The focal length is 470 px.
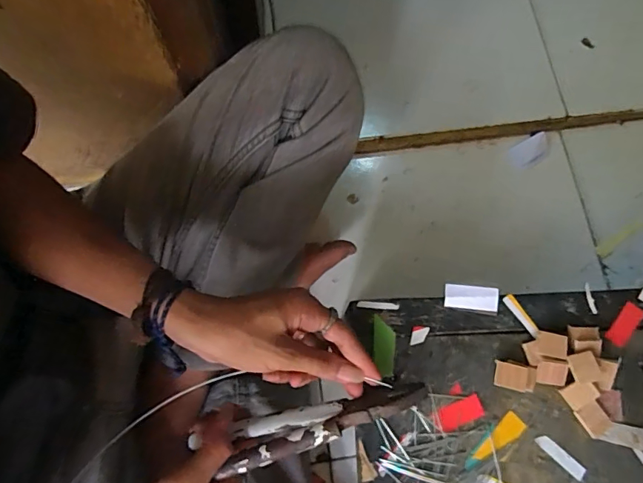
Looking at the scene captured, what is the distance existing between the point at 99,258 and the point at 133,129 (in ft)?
0.79

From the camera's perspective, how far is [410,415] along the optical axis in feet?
1.25

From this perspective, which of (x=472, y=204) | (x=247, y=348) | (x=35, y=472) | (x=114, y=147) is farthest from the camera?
(x=472, y=204)

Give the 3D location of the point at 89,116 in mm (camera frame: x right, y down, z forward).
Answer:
(-250, -134, 501)

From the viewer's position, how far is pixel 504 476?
37.0 cm

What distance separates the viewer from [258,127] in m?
0.42

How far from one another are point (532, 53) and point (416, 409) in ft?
1.80

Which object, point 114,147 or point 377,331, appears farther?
point 114,147

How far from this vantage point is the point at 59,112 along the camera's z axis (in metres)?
0.48

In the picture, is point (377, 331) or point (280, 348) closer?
point (280, 348)

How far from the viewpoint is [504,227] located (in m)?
0.63

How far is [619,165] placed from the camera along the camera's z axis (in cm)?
66.2

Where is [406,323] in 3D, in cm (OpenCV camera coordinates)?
(7.3, 7.1, 40.2)

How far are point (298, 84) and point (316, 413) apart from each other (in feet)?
0.92

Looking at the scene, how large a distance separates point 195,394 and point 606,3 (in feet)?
2.48

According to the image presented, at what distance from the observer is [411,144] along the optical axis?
0.66m

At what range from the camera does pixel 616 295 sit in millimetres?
408

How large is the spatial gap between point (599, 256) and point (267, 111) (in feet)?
1.62

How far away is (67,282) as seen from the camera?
37.5cm

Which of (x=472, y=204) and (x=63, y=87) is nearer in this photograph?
(x=63, y=87)

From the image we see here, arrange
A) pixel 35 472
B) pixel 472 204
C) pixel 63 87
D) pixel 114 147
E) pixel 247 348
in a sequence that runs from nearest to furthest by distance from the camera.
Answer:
pixel 247 348 < pixel 35 472 < pixel 63 87 < pixel 114 147 < pixel 472 204

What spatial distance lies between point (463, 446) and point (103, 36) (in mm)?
454

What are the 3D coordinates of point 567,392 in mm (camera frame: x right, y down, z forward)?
(202, 124, 382)
